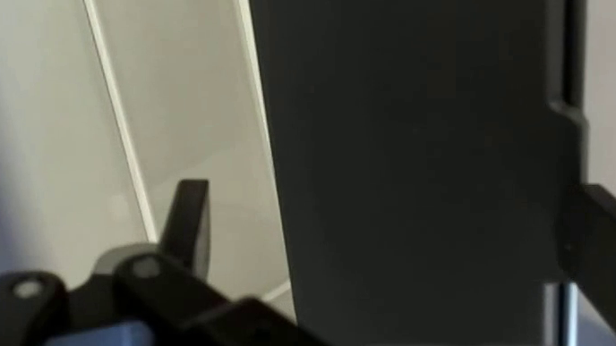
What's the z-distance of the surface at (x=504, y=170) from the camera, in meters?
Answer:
Depth: 0.178 m.
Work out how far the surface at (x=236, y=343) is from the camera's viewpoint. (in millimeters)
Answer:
I'd say 89 mm.
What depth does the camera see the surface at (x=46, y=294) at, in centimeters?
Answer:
Looks like 10.4 cm.
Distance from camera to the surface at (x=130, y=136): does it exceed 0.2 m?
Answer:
yep
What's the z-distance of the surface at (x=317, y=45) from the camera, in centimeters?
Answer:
Roughly 21.3 cm from the viewpoint.
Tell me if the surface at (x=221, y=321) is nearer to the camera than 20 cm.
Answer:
yep
